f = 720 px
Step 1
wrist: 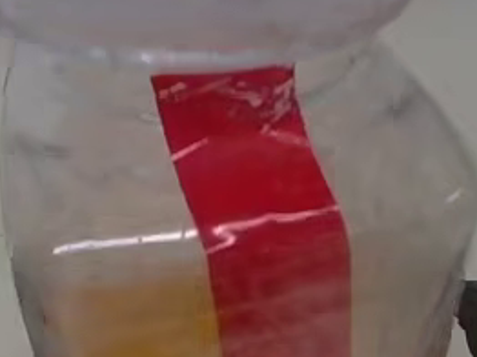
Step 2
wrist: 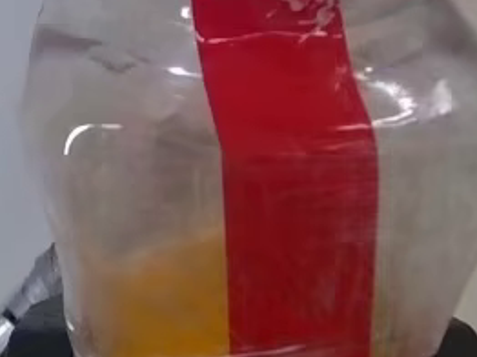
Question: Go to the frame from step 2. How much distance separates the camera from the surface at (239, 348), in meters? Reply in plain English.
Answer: The camera sees the surface at (239, 348) at a depth of 0.062 m.

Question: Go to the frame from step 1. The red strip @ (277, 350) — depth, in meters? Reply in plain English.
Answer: The estimated depth of the red strip @ (277, 350) from the camera is 0.070 m.

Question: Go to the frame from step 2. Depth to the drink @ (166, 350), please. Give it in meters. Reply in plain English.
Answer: The camera is separated from the drink @ (166, 350) by 0.063 m.

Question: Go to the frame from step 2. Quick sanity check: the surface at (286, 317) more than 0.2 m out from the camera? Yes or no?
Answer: no

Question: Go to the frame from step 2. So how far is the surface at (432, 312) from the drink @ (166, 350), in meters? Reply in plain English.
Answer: The Euclidean distance from the surface at (432, 312) to the drink @ (166, 350) measures 0.026 m.

